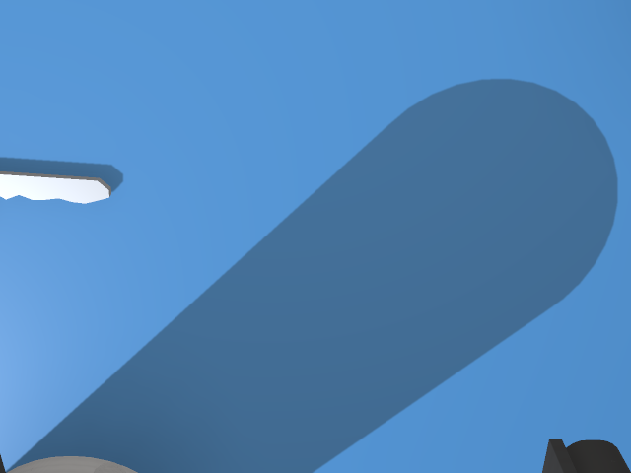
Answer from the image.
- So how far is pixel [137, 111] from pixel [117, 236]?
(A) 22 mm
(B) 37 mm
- B
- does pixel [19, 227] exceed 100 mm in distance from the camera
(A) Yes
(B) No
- A
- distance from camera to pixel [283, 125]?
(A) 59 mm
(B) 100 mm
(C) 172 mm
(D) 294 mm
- C
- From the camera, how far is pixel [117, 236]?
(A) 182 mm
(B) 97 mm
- A
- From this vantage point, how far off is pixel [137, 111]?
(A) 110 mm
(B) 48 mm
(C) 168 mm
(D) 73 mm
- C
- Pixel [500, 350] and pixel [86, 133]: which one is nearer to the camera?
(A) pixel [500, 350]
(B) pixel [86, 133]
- B
